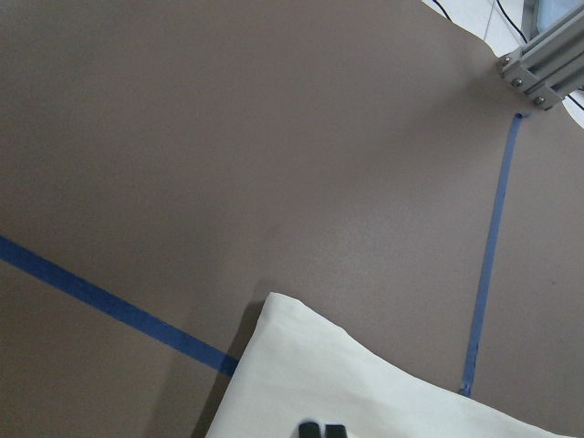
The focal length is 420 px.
1. The surface at [479, 220] from the surface at [198, 413], distance in cm? Tell me briefly.
Looks like 27.1 cm.
2. Which lies at the greater depth: the surface at [398, 225] or the surface at [198, 413]? Tell me briefly.
The surface at [398, 225], by depth.
3. Please tell me the depth of the surface at [479, 220] as seen from the camera. Report lengths in cm. Tell me briefly.
Depth: 36.2 cm.
